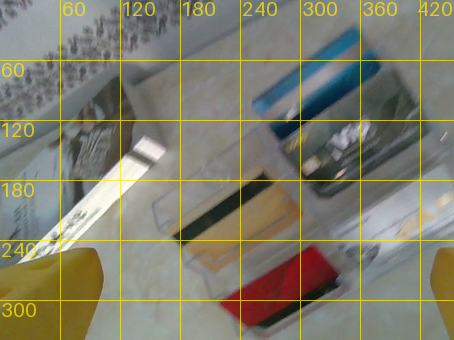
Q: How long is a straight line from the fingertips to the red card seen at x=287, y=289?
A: 17.1 cm
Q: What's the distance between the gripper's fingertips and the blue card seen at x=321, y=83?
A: 15.0 cm
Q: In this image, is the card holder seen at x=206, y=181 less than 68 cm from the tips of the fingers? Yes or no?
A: yes
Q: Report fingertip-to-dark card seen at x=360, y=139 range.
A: 14.7 cm
